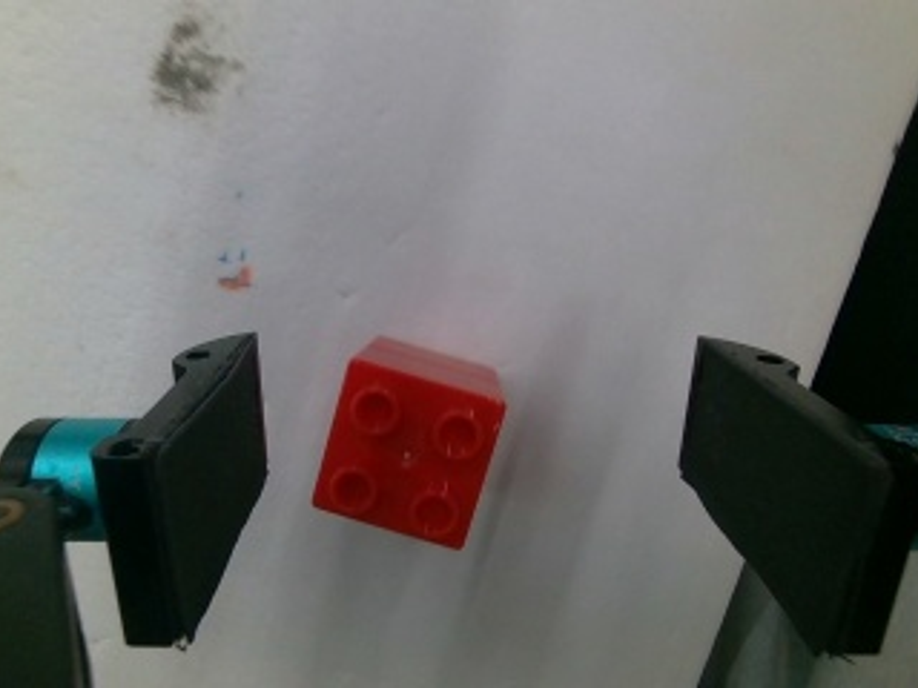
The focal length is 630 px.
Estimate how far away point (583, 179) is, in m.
0.145
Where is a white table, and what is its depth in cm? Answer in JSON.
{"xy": [523, 173], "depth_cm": 14.6}
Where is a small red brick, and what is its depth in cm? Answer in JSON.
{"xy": [411, 440], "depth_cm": 11.8}
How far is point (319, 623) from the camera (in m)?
0.163
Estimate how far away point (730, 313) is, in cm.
14.6
